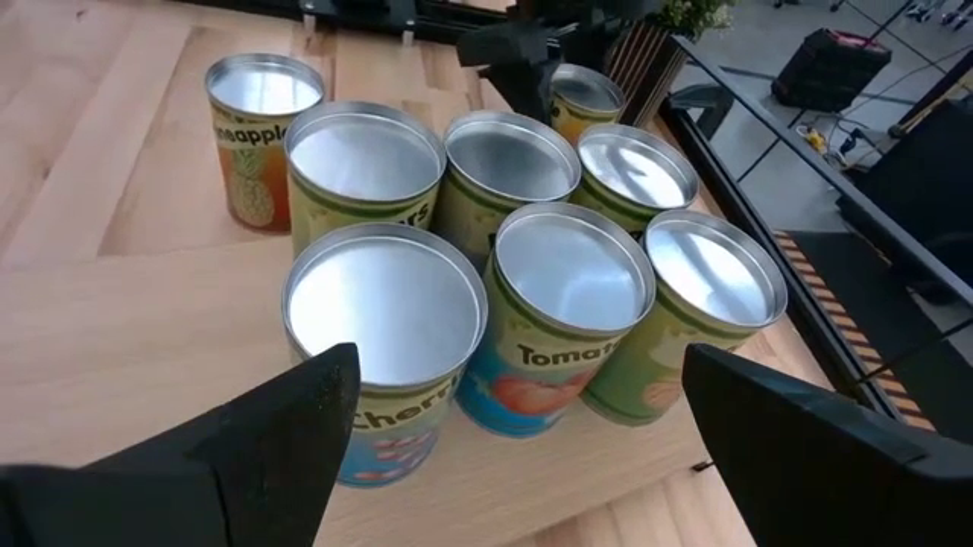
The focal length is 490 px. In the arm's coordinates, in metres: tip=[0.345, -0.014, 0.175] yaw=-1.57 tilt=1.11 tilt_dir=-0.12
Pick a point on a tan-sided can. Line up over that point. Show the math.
Tan-sided can: pixel (265, 85)
Spot straight below the gripper: (427, 537)
Gap right in the picture ≈ -0.129 m
Gap up in the picture ≈ 0.227 m
Picture right, in the arm's axes = (cos(yaw), sin(yaw)) = (cos(-1.57), sin(-1.57)) = (0.001, -1.000)
Picture up, in the arm's axes = (-sin(yaw), cos(yaw)) = (1.000, 0.001)
Move = gap right × picture right + gap up × picture up = -0.129 × (0.001, -1.000) + 0.227 × (1.000, 0.001) = (0.227, 0.129) m
Target = tip + move = (0.345, -0.014) + (0.227, 0.129) = (0.572, 0.115) m
Distance to move = √(0.227² + 0.129²) = 0.261 m
Lined up already (within 0.02 m)? 0.261 ≥ 0.02, so no
